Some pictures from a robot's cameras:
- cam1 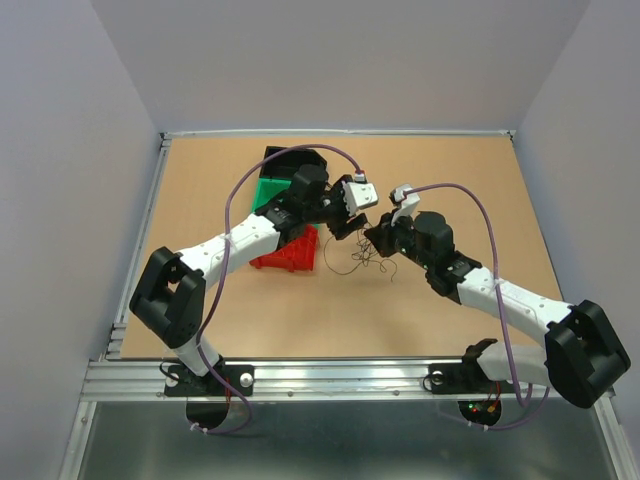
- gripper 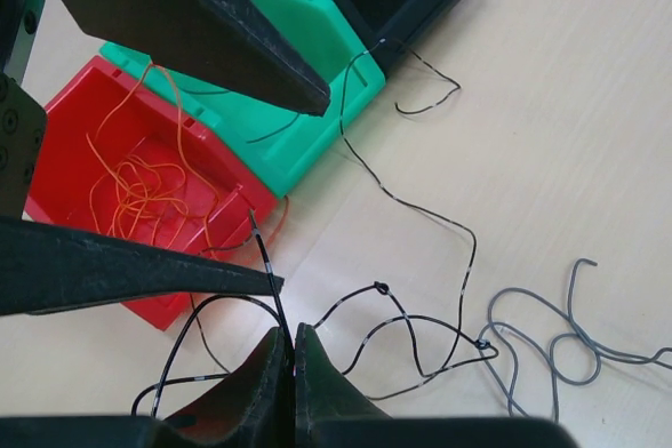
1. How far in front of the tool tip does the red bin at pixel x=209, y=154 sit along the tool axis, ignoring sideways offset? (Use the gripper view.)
~0.173 m.
